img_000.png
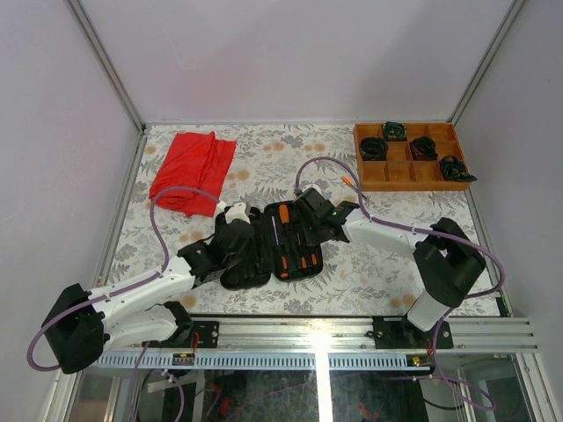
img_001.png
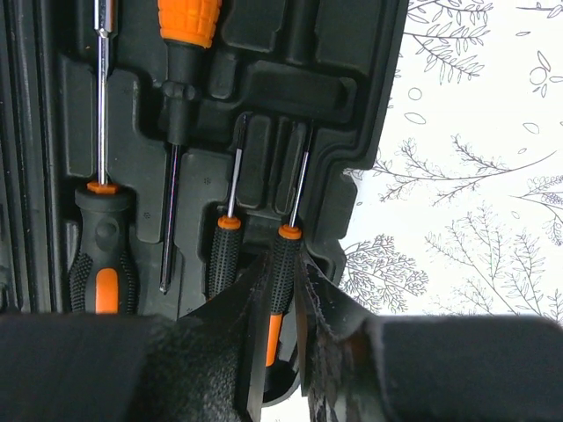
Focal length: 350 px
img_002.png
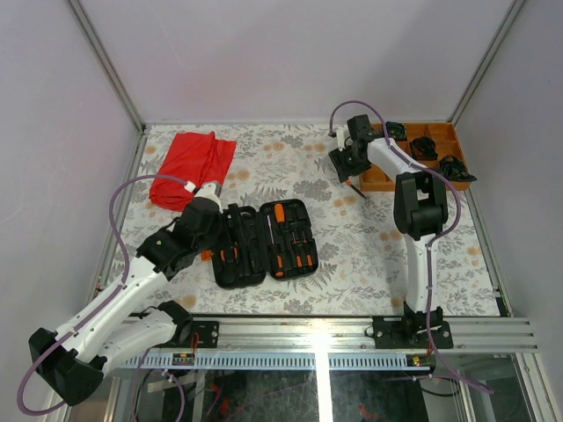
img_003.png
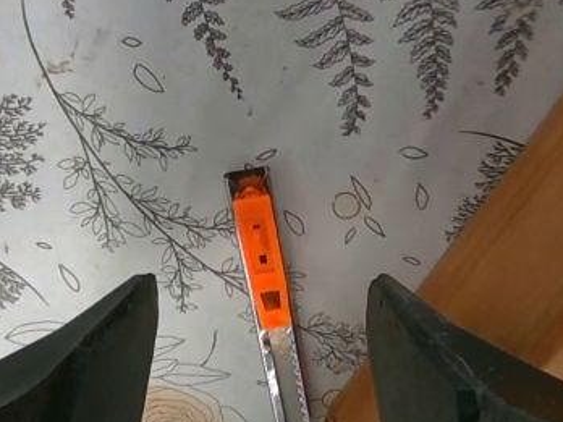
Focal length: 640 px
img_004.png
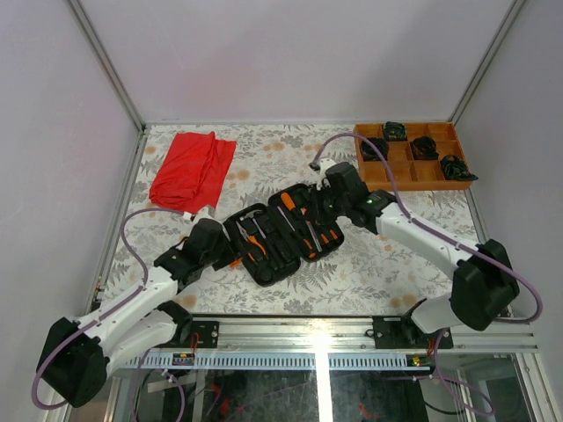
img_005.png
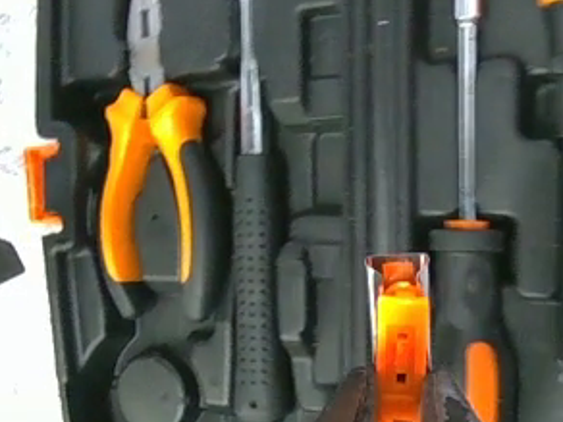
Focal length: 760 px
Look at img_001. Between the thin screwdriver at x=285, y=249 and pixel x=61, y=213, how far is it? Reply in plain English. Measured point to point, pixel x=61, y=213 and the thin screwdriver at x=285, y=249 are 11.4 cm apart.
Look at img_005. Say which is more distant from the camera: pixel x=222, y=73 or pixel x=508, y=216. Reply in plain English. In terms of distance to the camera, between pixel x=222, y=73 and pixel x=508, y=216 the larger belongs to pixel x=222, y=73.
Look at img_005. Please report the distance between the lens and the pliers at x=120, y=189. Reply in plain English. The image puts the pliers at x=120, y=189 at a depth of 31.8 cm.
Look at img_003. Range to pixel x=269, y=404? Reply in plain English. The camera is separated from pixel x=269, y=404 by 18.8 cm.
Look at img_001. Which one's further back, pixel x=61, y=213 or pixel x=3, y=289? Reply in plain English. Of pixel x=61, y=213 and pixel x=3, y=289, the more remote from the camera is pixel x=3, y=289.
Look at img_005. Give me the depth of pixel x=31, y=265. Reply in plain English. Pixel x=31, y=265 is at a depth of 38.4 cm.
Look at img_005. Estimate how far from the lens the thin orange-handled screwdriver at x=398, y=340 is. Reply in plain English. The thin orange-handled screwdriver at x=398, y=340 appears at a camera distance of 13.8 cm.
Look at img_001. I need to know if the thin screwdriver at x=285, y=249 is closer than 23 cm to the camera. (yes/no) Yes.
